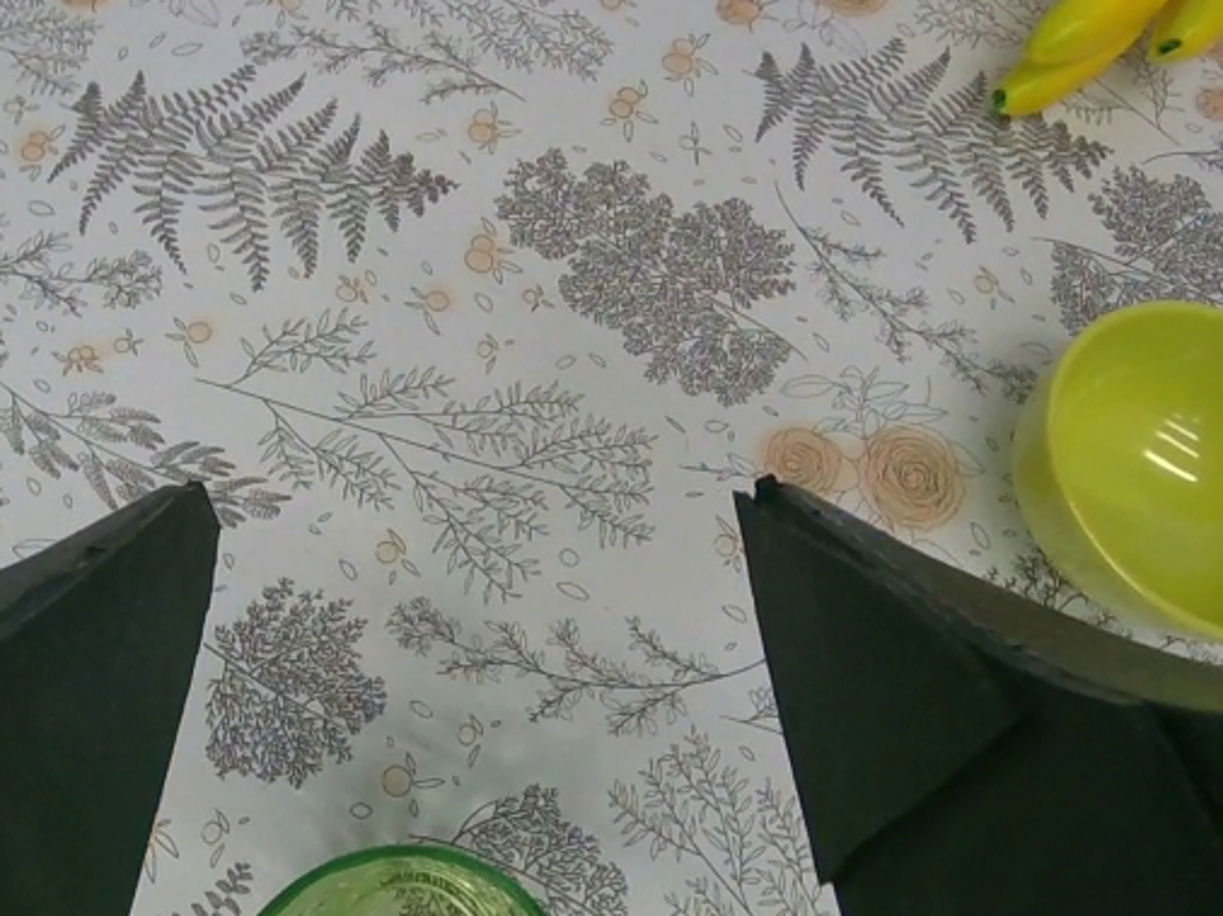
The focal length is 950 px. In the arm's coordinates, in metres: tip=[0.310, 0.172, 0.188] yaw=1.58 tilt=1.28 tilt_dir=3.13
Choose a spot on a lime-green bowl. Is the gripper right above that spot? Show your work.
Lime-green bowl: pixel (1137, 445)
Spot straight below the gripper: (450, 654)
Offset right in the image ≈ 0.238 m
Offset up in the image ≈ 0.068 m
Image right, in the arm's axes = (cos(yaw), sin(yaw)) = (cos(1.58), sin(1.58)) = (-0.009, 1.000)
Image up, in the arm's axes = (-sin(yaw), cos(yaw)) = (-1.000, -0.009)
Move = offset right * image right + offset up * image up = 0.238 * (-0.009, 1.000) + 0.068 * (-1.000, -0.009) = (-0.070, 0.237) m
Target = tip + move = (0.310, 0.172) + (-0.070, 0.237) = (0.240, 0.409) m
Distance to move = sqrt((-0.070)^2 + 0.237^2) = 0.247 m
Lined up (within 0.02 m)? 0.247 >= 0.02, so no
